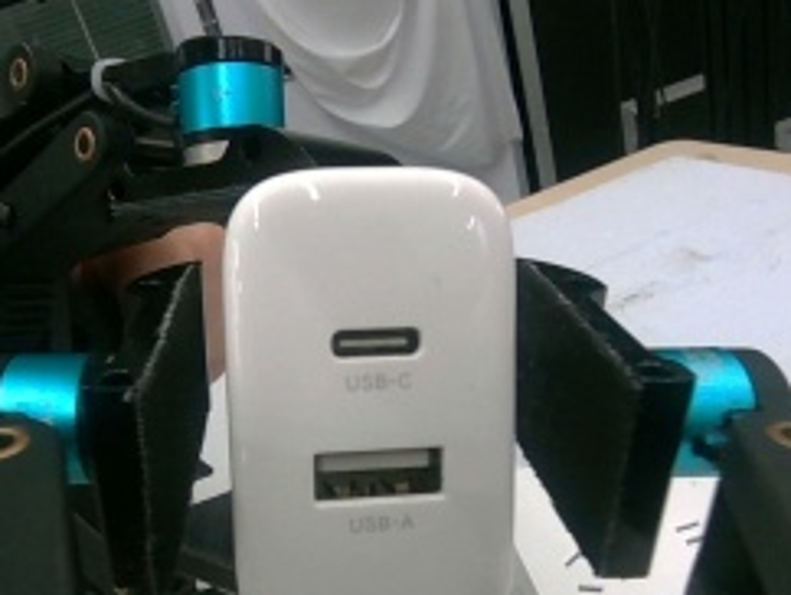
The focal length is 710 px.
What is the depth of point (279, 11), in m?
1.542
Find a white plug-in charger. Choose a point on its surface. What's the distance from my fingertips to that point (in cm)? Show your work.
Where the fingertips would meet: at (357, 409), depth ≈ 11.2 cm
White plug-in charger: at (370, 305), depth ≈ 8.5 cm
Forward = object depth - fingertip depth = 8.5 - 11.2 = -2.7 cm
Right of the fingertips ≈ -0.1 cm
Down from the fingertips ≈ -1.4 cm
Total distance = √(forward² + right² + down²) = √((-2.7)² + (-0.1)² + (-1.4)²) = 3.0 cm
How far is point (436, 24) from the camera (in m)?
1.538
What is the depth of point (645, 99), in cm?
110.9
